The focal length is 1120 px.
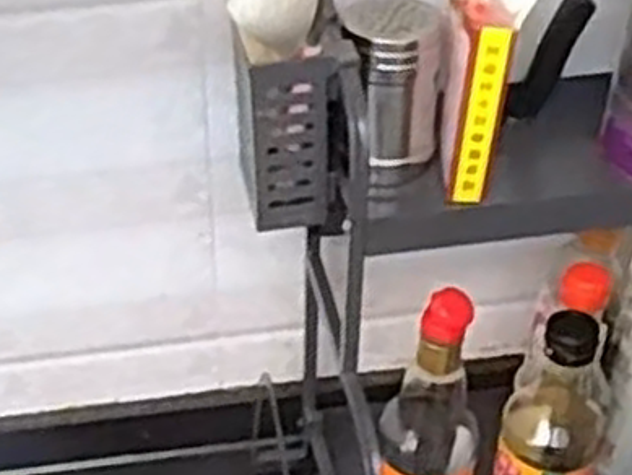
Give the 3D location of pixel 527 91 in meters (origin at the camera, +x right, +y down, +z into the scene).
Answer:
(0.140, -0.098, 0.781)

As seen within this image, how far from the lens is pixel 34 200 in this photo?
2.585 ft

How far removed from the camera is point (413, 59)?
696 mm

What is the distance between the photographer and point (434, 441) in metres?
0.77

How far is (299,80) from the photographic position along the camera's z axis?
0.66m

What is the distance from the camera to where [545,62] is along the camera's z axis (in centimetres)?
76.4

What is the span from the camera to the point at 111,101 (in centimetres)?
75.6

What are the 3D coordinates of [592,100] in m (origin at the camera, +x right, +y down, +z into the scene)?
(0.183, -0.092, 0.785)

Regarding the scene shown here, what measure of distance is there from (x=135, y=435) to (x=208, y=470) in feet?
0.24

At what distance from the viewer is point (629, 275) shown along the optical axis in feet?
2.72

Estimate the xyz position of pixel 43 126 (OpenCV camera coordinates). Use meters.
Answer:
(-0.188, -0.076, 0.755)

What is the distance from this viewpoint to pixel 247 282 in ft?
2.85

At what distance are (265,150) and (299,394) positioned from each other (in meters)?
0.31

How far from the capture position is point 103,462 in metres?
0.94
